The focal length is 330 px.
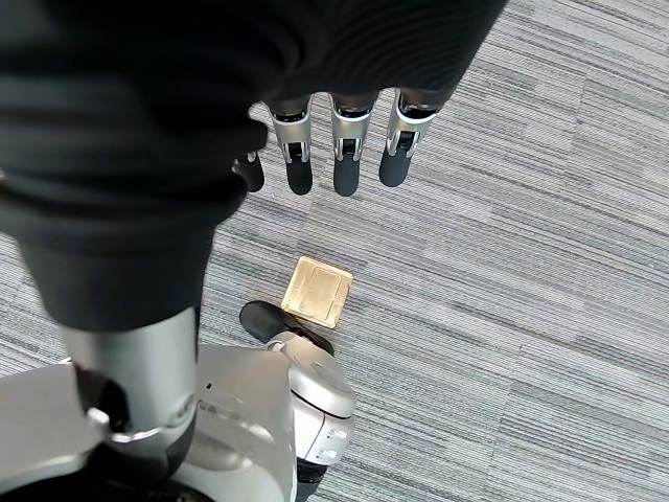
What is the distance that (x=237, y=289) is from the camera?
59.7 centimetres

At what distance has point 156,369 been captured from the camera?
64 mm

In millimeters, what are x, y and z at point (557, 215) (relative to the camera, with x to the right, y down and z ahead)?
(450, -97, 620)

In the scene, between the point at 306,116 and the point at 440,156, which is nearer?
the point at 306,116

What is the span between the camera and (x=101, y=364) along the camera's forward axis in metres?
0.060

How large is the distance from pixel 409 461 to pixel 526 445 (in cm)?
21.2

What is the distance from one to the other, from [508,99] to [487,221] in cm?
24.5

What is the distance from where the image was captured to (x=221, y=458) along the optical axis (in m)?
0.109

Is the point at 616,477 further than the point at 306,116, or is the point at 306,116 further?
the point at 616,477

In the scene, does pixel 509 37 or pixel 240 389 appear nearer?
pixel 240 389

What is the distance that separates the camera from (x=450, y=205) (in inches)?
24.40

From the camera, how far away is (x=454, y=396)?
593 millimetres

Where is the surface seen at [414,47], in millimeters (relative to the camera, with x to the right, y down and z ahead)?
(19, -44, 66)

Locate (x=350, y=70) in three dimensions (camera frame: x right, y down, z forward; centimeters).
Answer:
(0.7, -4.1, 6.9)

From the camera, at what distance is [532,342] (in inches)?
23.65

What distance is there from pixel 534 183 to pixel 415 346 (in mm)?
384

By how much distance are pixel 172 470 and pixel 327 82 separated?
0.107 meters

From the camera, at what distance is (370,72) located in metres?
0.071

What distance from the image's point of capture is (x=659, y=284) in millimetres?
605

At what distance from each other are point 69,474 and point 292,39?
91 millimetres

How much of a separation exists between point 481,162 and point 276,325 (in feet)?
1.614
